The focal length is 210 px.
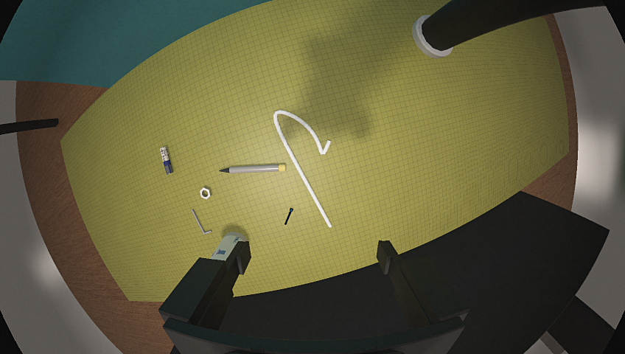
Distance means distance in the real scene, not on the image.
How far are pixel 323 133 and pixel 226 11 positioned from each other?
565 mm

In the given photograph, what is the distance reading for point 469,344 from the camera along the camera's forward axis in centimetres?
29.9

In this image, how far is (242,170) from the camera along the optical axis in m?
0.334

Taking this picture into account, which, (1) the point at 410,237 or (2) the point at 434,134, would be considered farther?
(1) the point at 410,237

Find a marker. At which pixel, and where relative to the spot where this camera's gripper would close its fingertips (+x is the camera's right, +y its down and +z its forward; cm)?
[255,169], offset (-9.3, -5.8, 21.0)

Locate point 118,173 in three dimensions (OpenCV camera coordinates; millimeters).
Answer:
(-432, -7, 329)

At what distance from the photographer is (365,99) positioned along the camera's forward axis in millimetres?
330

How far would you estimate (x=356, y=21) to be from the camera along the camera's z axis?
11.65 inches

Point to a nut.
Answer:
[203,194]

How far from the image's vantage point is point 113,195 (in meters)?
0.339

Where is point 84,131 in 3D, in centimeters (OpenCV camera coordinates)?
(-57.3, -11.4, 29.7)

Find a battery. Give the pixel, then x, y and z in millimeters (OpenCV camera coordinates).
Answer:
[166, 160], at (-266, -30, 320)

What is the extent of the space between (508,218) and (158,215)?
1.220m

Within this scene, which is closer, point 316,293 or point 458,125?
point 458,125

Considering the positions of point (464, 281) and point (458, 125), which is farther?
point (464, 281)

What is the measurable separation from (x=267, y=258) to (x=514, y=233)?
90.4 cm

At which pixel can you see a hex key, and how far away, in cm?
(200, 226), 36.0 cm

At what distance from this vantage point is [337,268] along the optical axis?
40.0 centimetres

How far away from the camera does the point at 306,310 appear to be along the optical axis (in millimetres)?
624

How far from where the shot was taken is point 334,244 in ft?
1.266

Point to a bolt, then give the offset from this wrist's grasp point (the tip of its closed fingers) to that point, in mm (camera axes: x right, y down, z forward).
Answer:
[288,216], offset (-43, 23, 238)

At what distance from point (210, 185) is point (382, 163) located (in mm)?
308
